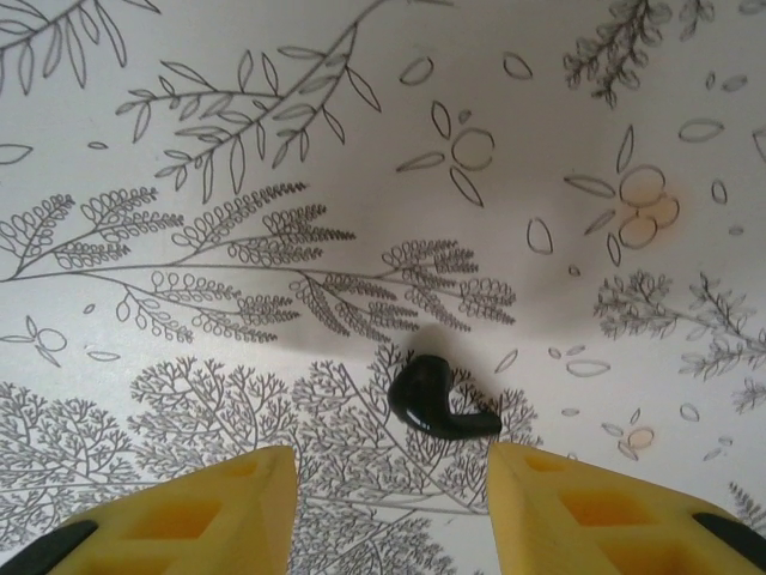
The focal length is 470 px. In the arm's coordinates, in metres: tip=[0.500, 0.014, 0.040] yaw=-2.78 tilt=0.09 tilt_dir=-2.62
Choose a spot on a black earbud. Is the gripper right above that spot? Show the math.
Black earbud: pixel (419, 392)
Where the gripper would land: (382, 394)
Error right in the image ≈ 0.008 m
Error up in the image ≈ 0.007 m
Image right, in the arm's axes = (cos(yaw), sin(yaw)) = (cos(-2.78), sin(-2.78)) = (-0.935, -0.354)
Image up, in the arm's axes = (-sin(yaw), cos(yaw)) = (0.354, -0.935)
Move = error right × image right + error up × image up = 0.008 × (-0.935, -0.354) + 0.007 × (0.354, -0.935) = (-0.005, -0.009) m
New position = tip + move = (0.500, 0.014) + (-0.005, -0.009) = (0.495, 0.005) m
Distance to move = √((-0.005)² + (-0.009)²) = 0.010 m
Lined up (within 0.02 m)? 0.010 < 0.02, so yes
